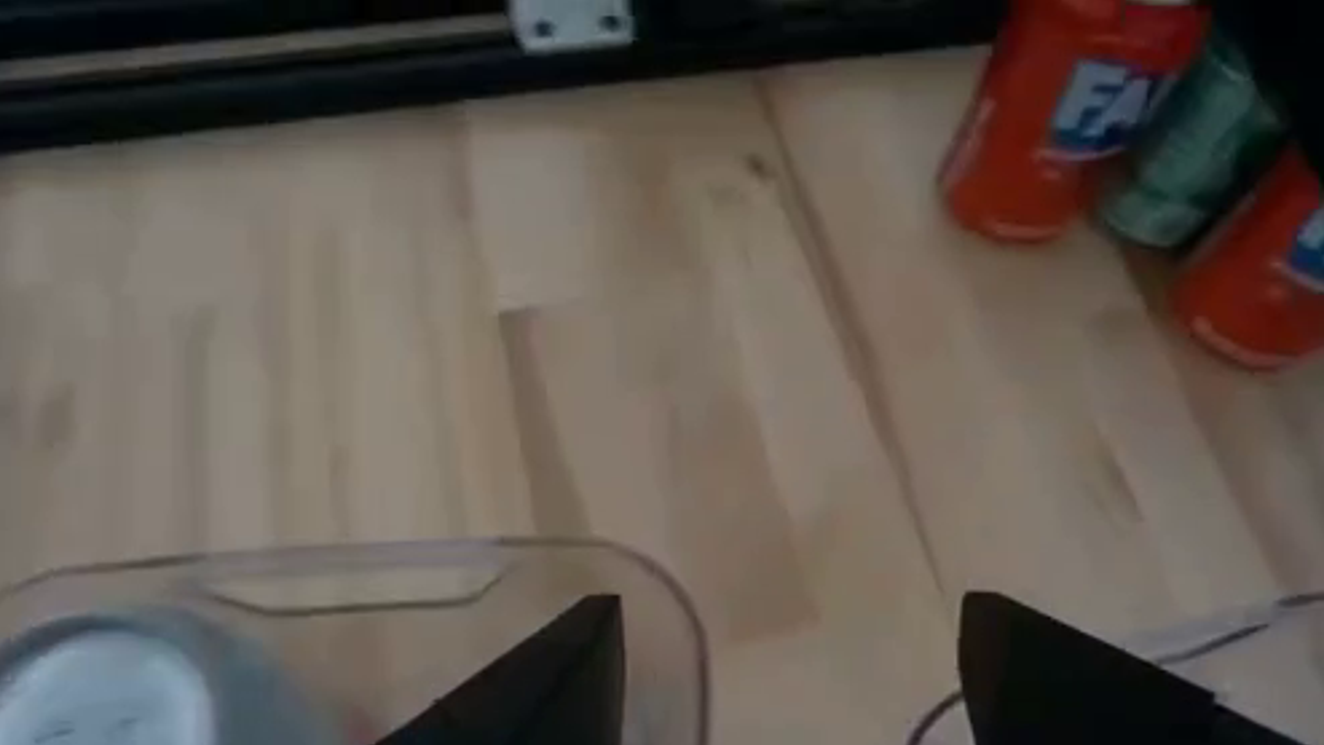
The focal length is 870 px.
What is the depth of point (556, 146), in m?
0.365
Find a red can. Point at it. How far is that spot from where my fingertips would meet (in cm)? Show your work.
Where the fingertips would meet: pixel (783, 638), depth ≈ 11.0 cm
Red can: pixel (1092, 49), depth ≈ 29.3 cm
Ahead = object depth − fingertip depth = 29.3 − 11.0 = 18.3 cm
Right of the fingertips ≈ 12.2 cm
Down from the fingertips ≈ -16.8 cm
Distance = √(ahead² + right² + down²) = √(18.3² + 12.2² + (-16.8)²) = 27.7 cm
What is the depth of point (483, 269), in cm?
33.9
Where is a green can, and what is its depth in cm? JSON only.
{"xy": [1218, 129], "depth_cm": 32.4}
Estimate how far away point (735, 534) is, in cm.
30.9
